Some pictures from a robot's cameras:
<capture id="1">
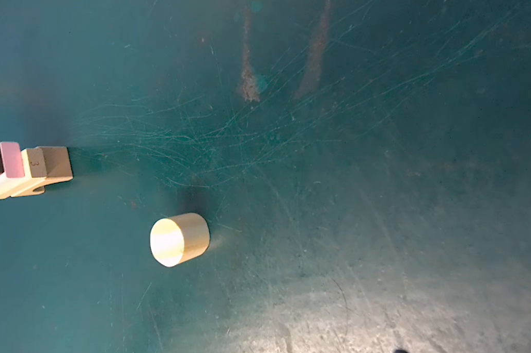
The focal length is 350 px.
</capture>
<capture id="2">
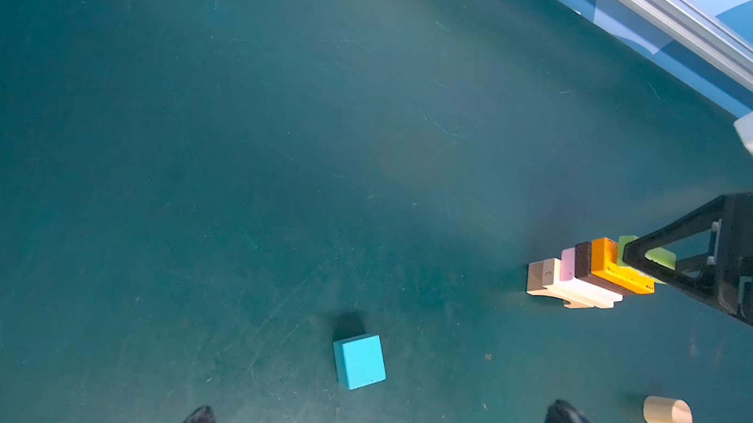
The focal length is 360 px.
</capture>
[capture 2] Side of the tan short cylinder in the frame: right.
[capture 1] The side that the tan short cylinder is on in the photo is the left.
